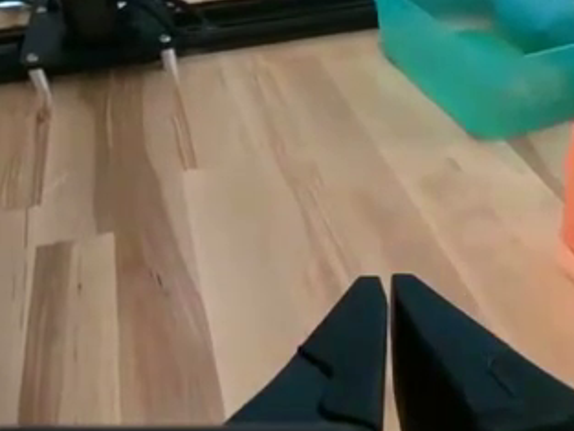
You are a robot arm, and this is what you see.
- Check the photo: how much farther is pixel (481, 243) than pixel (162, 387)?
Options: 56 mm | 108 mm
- 56 mm
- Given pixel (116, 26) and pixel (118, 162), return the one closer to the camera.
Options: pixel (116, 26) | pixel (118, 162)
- pixel (118, 162)
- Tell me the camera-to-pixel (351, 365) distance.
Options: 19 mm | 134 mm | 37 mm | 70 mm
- 70 mm
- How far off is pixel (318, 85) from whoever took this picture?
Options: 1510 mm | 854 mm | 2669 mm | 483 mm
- 483 mm
